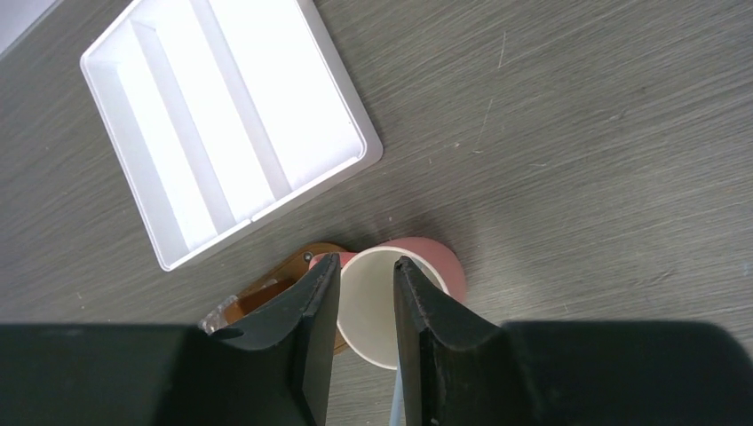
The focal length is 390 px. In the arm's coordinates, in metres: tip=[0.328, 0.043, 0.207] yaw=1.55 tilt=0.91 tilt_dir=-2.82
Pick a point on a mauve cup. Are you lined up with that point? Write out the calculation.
Mauve cup: pixel (367, 302)
Where the gripper would land if lowered straight down: (458, 230)
Offset right in the picture ≈ -0.052 m
Offset up in the picture ≈ -0.049 m
Picture right, in the arm's axes = (cos(yaw), sin(yaw)) = (cos(1.55), sin(1.55)) = (0.021, 1.000)
Picture up, in the arm's axes = (-sin(yaw), cos(yaw)) = (-1.000, 0.021)
Move = offset right × picture right + offset up × picture up = -0.052 × (0.021, 1.000) + (-0.049) × (-1.000, 0.021) = (0.048, -0.053) m
New position = tip + move = (0.328, 0.043) + (0.048, -0.053) = (0.376, -0.010) m
Length of the move = √(0.048² + (-0.053)²) = 0.072 m
Lined up (within 0.02 m)? 0.072 ≥ 0.02, so no
